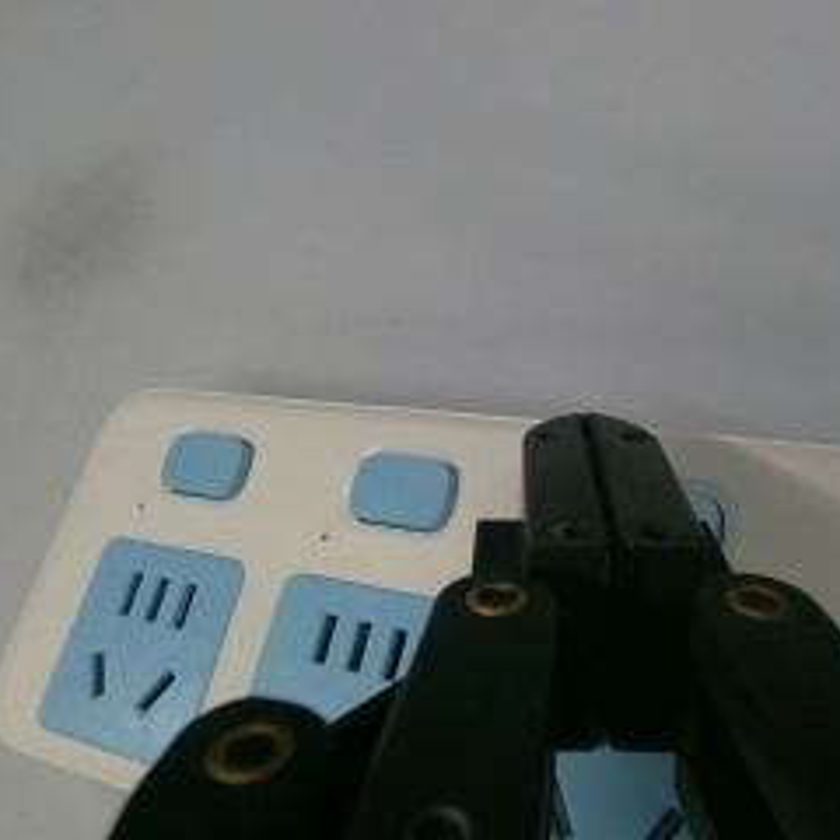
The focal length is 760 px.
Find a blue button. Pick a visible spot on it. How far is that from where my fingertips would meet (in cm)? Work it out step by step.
Where the fingertips would meet: pixel (566, 464), depth ≈ 11.2 cm
Blue button: pixel (204, 470), depth ≈ 13.9 cm
Forward = object depth - fingertip depth = 13.9 - 11.2 = 2.7 cm
Right of the fingertips ≈ -6.4 cm
Down from the fingertips ≈ 0.3 cm
Total distance = sqrt(forward^2 + right^2 + down^2) = sqrt(2.7^2 + (-6.4)^2 + 0.3^2) = 7.0 cm
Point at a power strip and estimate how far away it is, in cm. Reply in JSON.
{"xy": [264, 540], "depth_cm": 13.0}
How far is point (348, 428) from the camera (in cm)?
13.3
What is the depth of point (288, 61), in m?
0.230
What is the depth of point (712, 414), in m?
0.142
